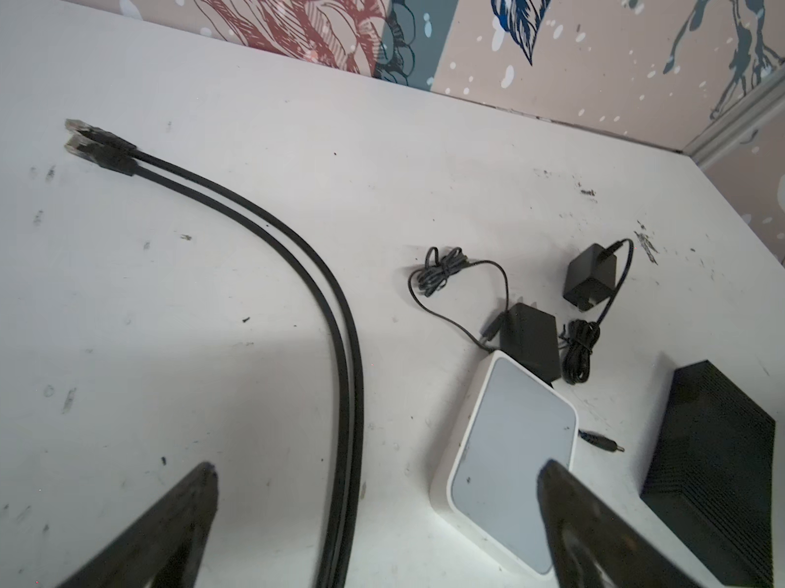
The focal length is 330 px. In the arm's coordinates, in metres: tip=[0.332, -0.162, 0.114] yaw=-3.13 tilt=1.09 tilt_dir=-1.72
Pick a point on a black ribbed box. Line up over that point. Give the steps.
Black ribbed box: pixel (706, 488)
Going straight down, the gripper lands at: (315, 503)
Gap right in the image ≈ 0.256 m
Gap up in the image ≈ 0.008 m
Image right, in the arm's axes = (cos(yaw), sin(yaw)) = (cos(-3.13), sin(-3.13)) = (-1.000, -0.012)
Image up, in the arm's axes = (-sin(yaw), cos(yaw)) = (0.012, -1.000)
Move = gap right · image right + gap up · image up = 0.256 · (-1.000, -0.012) + 0.008 · (0.012, -1.000) = (-0.256, -0.011) m
Goal = tip + move = (0.332, -0.162) + (-0.256, -0.011) = (0.076, -0.173) m
Length of the move = √((-0.256)² + (-0.011)²) = 0.256 m
Lined up to begin with (within 0.02 m)? 0.256 ≥ 0.02, so no
